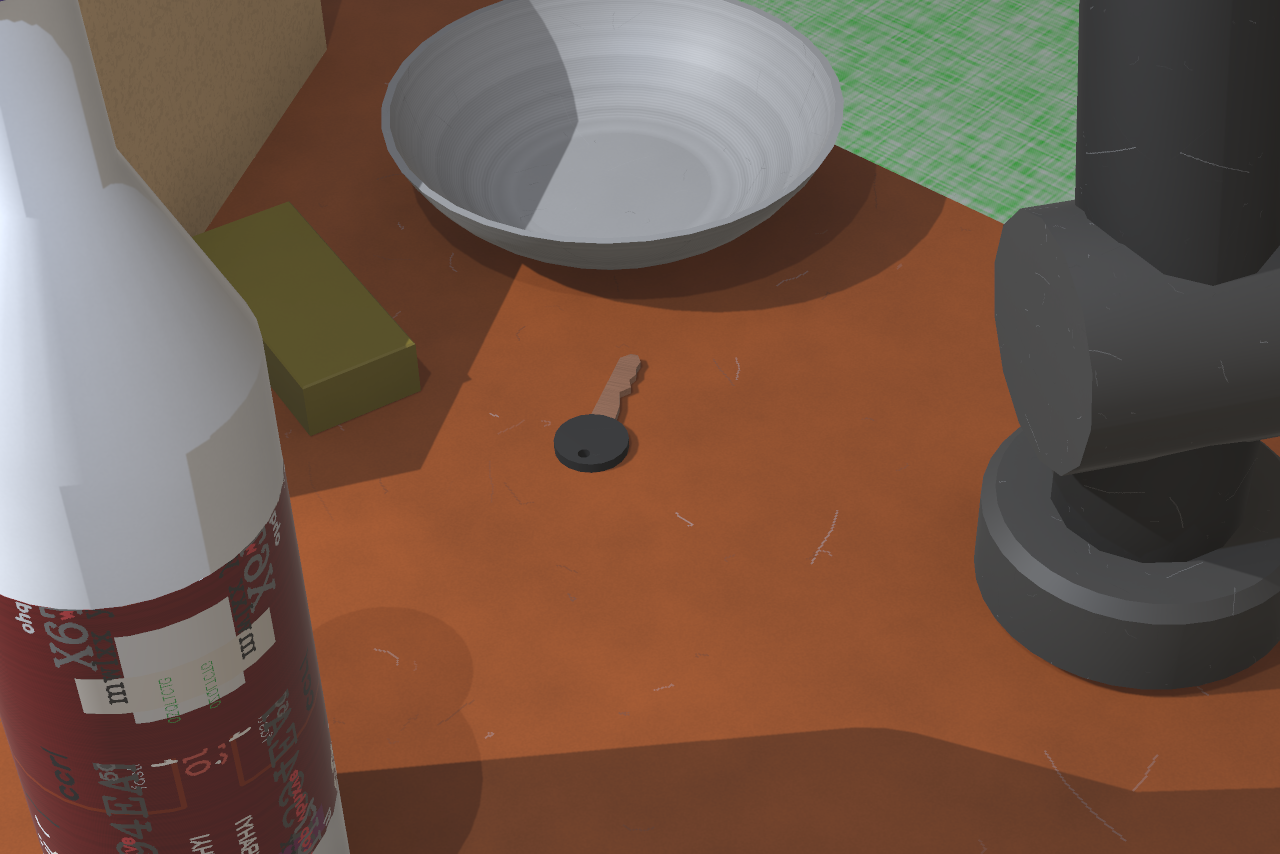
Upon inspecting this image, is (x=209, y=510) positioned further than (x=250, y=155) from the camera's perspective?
No

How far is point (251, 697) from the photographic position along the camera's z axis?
0.526 m

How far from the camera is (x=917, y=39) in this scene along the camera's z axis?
240.8cm

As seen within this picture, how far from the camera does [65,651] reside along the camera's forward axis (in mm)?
498

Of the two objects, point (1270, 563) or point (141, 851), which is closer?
point (141, 851)

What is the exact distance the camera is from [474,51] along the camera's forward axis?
2.842ft

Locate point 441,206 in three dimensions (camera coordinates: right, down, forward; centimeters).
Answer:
(-6.7, -7.5, 78.1)

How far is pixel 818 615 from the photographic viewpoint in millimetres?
688

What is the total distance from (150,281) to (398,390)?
0.986ft

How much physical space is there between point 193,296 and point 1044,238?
24.0 cm

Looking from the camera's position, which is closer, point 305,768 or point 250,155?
point 305,768

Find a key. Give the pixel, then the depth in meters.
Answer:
[599,428], 0.747 meters

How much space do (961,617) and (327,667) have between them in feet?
0.618

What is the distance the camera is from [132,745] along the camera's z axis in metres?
0.518

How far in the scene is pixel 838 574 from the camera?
70.1cm

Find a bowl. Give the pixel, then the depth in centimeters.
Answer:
(612, 125), 87.5 centimeters

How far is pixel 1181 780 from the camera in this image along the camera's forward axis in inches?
25.14

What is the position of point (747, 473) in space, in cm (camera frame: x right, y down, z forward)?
(3.4, 1.5, 73.5)

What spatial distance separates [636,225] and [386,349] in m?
0.121
